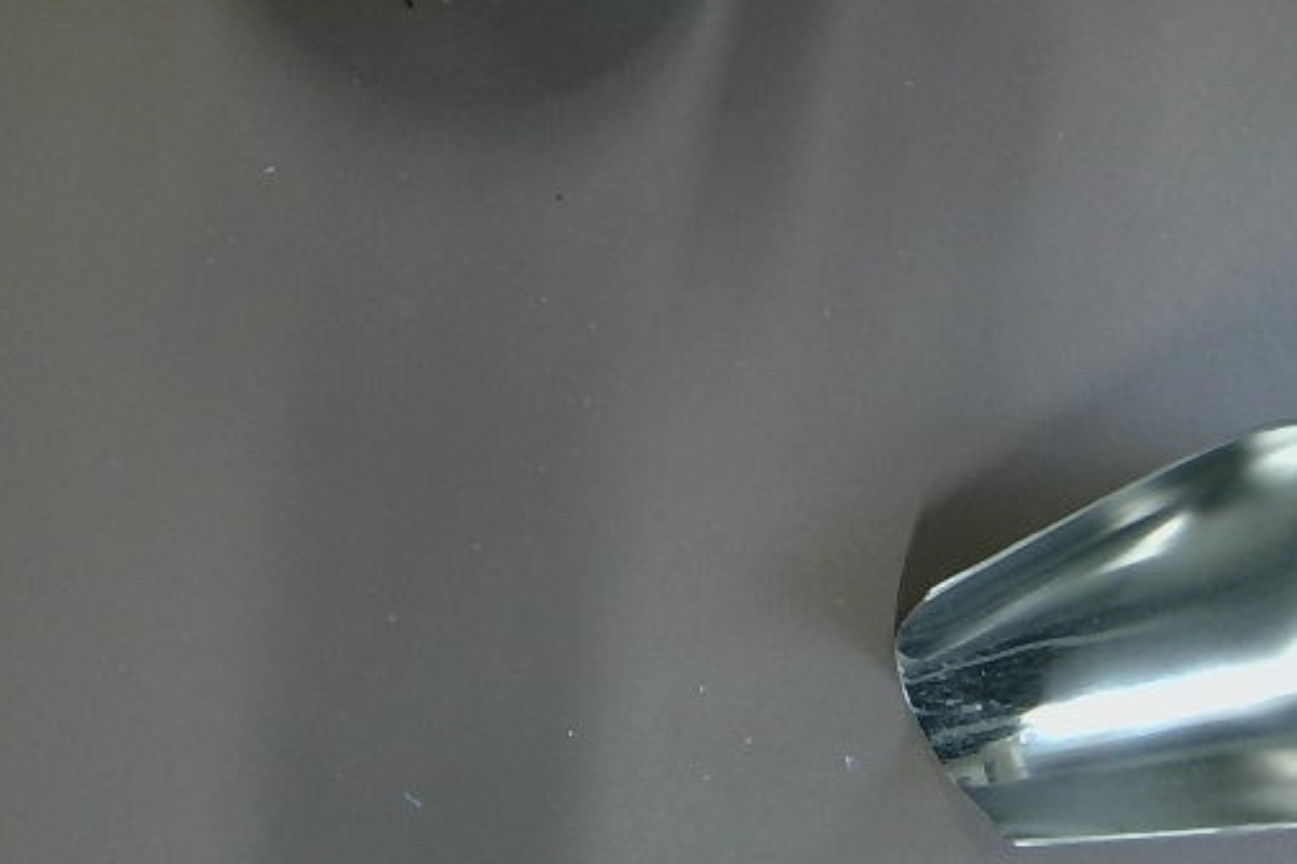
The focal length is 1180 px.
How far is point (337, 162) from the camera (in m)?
0.318
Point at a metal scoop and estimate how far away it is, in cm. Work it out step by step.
Location: (1241, 642)
Opposite edges: (1185, 460), (1210, 828)
Span in the image = sqrt((1210 - 1185)**2 + (828 - 460)**2) = 369 px
Actual span ~ 9.4 cm
Depth = focal length * actual span / span in the image = 1180 * 9.4 / 369 = 30.1 cm
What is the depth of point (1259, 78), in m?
0.311
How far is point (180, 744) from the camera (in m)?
0.324
